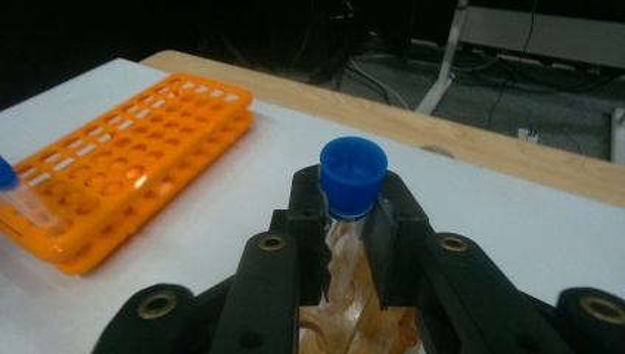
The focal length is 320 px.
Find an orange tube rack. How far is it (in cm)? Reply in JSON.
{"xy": [105, 176], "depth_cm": 27.4}
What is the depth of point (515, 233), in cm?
27.0
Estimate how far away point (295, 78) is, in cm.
162.6
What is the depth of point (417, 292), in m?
0.077
